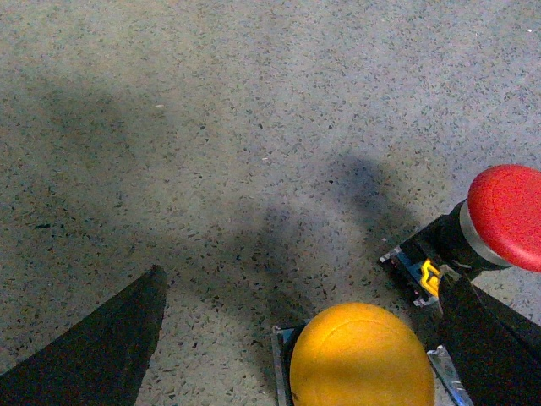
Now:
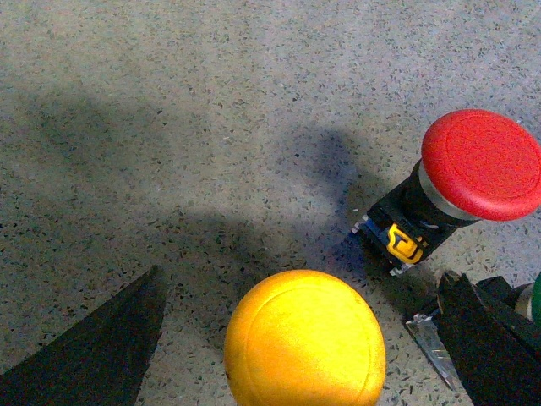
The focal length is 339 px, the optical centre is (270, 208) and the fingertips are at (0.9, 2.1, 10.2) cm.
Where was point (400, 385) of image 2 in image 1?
out of view
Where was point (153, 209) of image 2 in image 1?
[193, 222]
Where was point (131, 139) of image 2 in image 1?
[174, 150]
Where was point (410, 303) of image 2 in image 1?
[432, 333]
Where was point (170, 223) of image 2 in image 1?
[209, 237]
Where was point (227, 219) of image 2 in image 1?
[263, 238]
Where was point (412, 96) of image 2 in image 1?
[440, 133]
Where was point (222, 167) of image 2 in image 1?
[260, 186]
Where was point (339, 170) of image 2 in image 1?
[370, 199]
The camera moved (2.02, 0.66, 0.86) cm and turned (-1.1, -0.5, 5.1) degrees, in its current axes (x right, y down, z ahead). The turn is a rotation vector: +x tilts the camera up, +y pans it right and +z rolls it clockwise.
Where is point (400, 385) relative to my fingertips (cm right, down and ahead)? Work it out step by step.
In image 1: out of view, so can't triangulate
Depth ≈ 14.0 cm
Right of the camera = (x - centre x) × depth / focal length = (400 - 270) × 14.0 / 339 = 5.4 cm
Down from the camera = (y - centre y) × depth / focal length = (385 - 208) × 14.0 / 339 = 7.3 cm
From the fingertips = (right, down, depth) - fingertips = (5.4, 7.3, 14.0) - (0.9, 2.1, 10.2) = (4.5, 5.2, 3.8) cm
If I closed now, would that point be between the fingertips? no
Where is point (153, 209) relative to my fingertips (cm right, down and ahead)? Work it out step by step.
In image 1: (193, 222)
Lens distortion: small
With the camera's turn undone = (193, 222) rotated by (1.1, 0.5, -5.1) degrees = (197, 222)
Shift in x = 197 - 153 = 44 px
Pixels from centre = 197 - 270 = -73 px
Depth = (focal length × move right - pixels from centre × move ahead) / shift = (339 × 2.02 - (-73) × 0.86) / 44 = (684.78 - (-62.78)) / 44 = 747.56 / 44 = 17.0 cm
Right of the camera = (x - centre x) × depth / focal length = (153 - 270) × 17.0 / 339 = -5.9 cm
Down from the camera = (y - centre y) × depth / focal length = (209 - 208) × 17.0 / 339 = 0.1 cm
From the fingertips = (right, down, depth) - fingertips = (-5.9, 0.1, 17.0) - (0.9, 2.1, 10.2) = (-6.8, -2.0, 6.8) cm
If I closed now, would that point be between the fingertips? no
